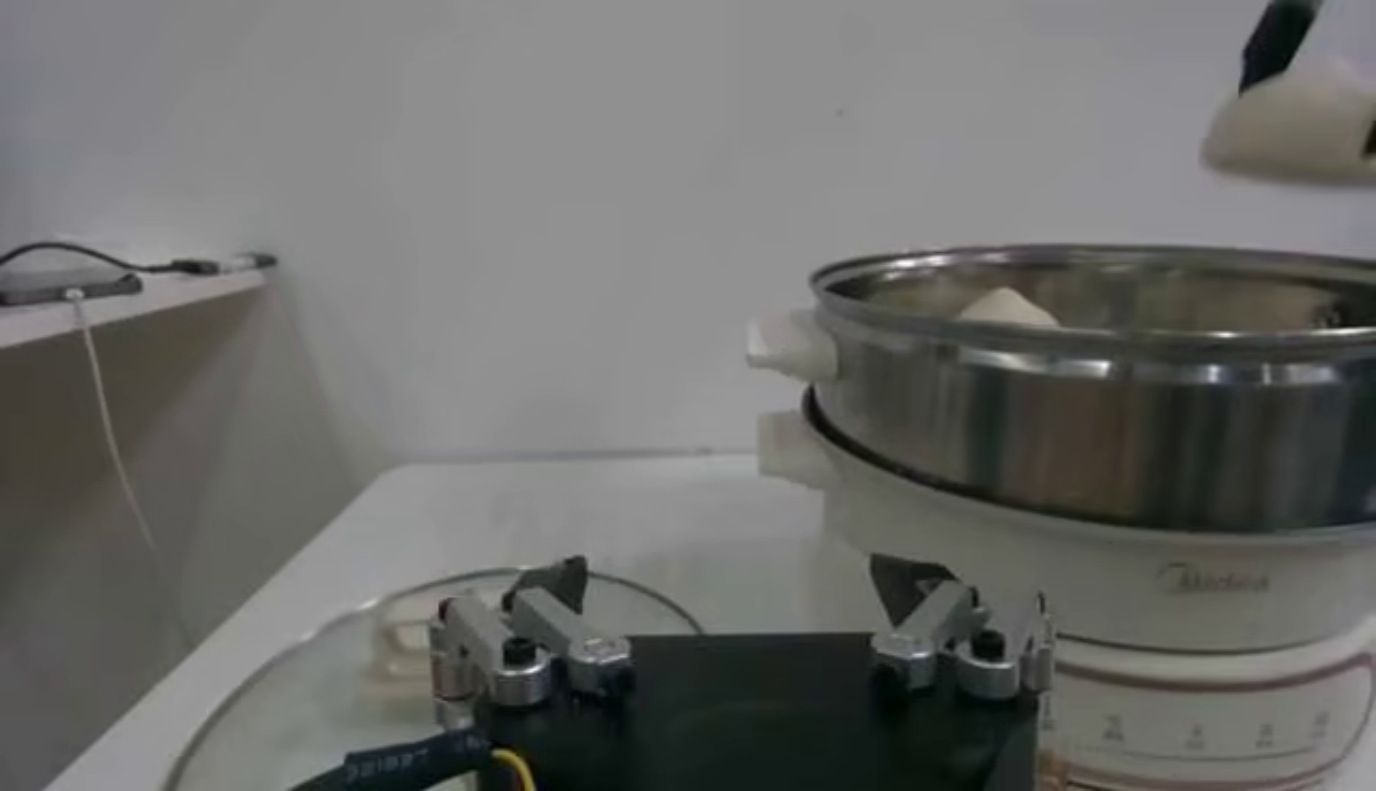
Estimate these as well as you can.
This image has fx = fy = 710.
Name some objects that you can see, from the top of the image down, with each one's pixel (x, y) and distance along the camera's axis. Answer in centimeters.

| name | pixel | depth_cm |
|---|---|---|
| black electronic device | [16, 289] | 49.2 |
| stainless steel steamer pot | [1151, 387] | 24.3 |
| white electric cooker | [1192, 663] | 27.5 |

